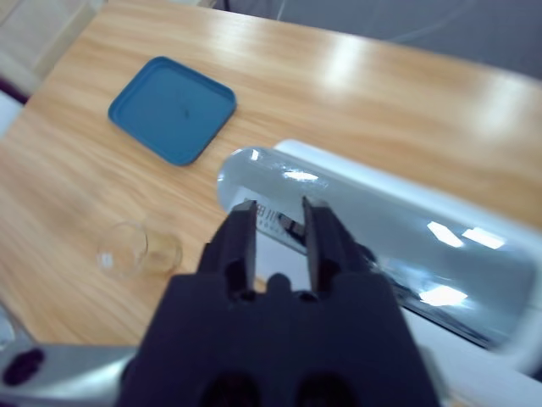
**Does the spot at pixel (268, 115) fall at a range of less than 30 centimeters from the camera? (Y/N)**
N

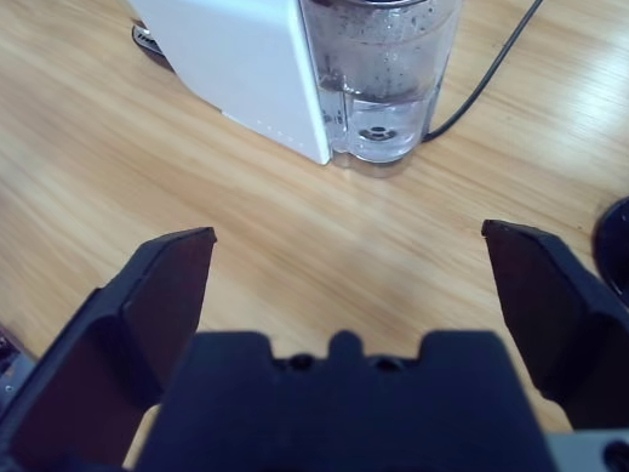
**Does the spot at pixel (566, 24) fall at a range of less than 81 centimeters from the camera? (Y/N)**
Y

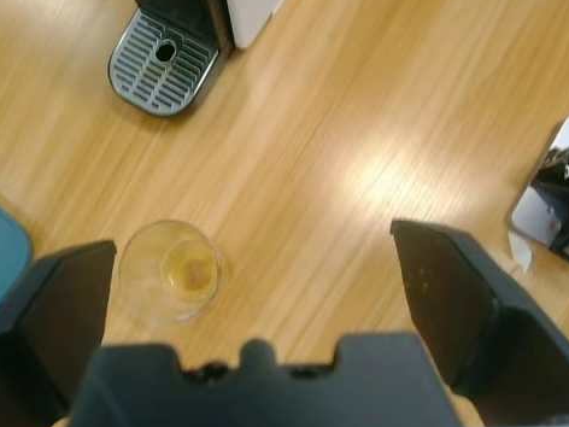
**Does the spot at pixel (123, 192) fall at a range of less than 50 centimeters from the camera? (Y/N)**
Y

